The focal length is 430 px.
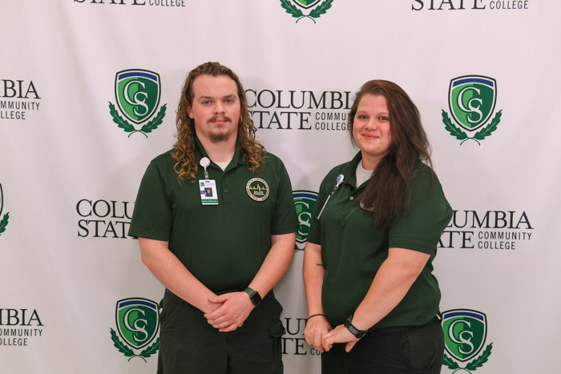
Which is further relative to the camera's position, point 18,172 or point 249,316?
point 18,172

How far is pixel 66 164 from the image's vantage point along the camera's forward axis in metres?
2.12

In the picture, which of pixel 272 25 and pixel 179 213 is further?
pixel 272 25

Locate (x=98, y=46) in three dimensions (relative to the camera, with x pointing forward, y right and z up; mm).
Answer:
(2070, -885, 685)

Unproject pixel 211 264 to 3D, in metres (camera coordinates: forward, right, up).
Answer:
(1.66, -0.27, -0.30)

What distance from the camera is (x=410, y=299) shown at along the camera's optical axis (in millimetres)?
1482

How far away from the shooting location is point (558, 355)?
2.11 metres

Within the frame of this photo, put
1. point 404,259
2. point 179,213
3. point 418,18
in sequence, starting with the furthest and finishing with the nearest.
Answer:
1. point 418,18
2. point 179,213
3. point 404,259

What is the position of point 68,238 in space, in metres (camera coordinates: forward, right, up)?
(2.14, -1.06, -0.26)

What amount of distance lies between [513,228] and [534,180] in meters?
0.25

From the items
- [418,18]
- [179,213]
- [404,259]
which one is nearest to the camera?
[404,259]

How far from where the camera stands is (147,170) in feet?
5.59

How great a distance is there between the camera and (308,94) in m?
2.09

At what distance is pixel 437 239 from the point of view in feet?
4.65

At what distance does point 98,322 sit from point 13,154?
94 cm

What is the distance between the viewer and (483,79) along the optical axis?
2.04m

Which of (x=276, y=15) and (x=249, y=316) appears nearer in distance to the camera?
(x=249, y=316)

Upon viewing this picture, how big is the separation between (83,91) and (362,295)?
1622 mm

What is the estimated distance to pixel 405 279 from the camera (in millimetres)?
1392

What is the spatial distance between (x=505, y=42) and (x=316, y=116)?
95cm

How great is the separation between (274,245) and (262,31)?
1.04m

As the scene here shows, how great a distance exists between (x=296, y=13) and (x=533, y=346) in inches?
78.8

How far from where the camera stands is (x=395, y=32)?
80.2 inches
